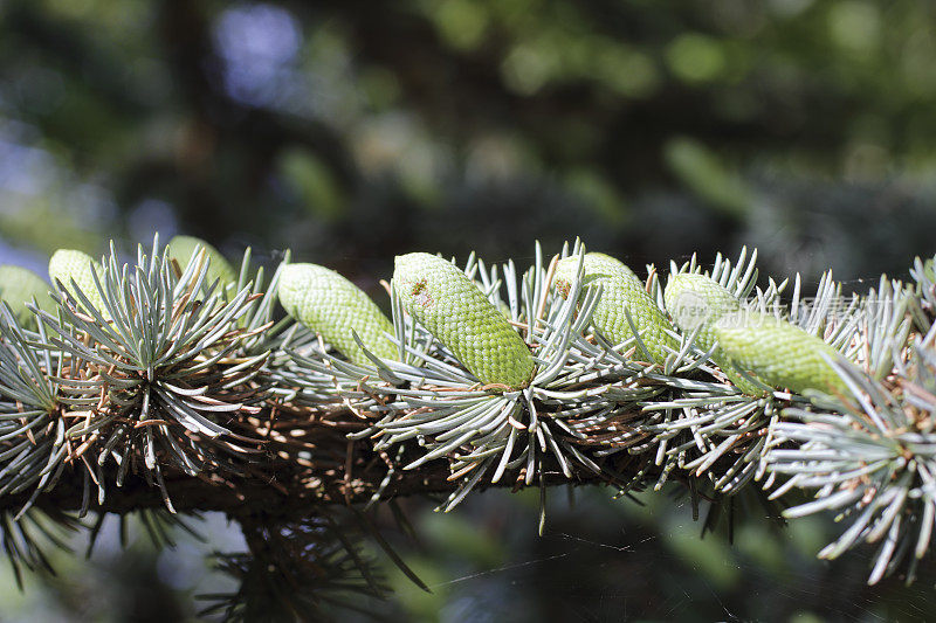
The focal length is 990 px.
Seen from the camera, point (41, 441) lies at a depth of 23.2 cm.
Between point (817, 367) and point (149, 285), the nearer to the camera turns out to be point (817, 367).
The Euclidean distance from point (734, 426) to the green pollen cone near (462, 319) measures 6.2 cm.
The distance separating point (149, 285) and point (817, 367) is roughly 14.1 cm.
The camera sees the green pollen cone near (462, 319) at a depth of 21.0 cm.
